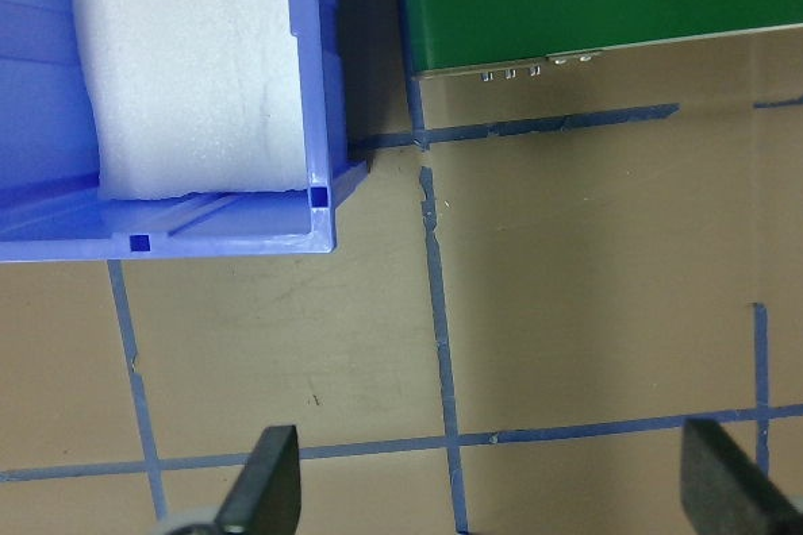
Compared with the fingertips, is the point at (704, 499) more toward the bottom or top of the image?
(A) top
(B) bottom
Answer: B
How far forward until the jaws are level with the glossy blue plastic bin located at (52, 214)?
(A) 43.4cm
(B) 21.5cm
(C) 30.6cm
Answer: B
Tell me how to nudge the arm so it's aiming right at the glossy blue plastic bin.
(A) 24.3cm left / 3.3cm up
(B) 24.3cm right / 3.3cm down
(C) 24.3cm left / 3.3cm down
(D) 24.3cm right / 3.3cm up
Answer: A
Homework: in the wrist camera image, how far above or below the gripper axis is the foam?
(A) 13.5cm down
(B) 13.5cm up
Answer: B
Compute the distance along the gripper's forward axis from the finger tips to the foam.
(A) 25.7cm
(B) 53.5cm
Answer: A
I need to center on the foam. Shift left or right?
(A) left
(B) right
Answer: A
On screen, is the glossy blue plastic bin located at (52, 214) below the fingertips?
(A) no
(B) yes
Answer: A
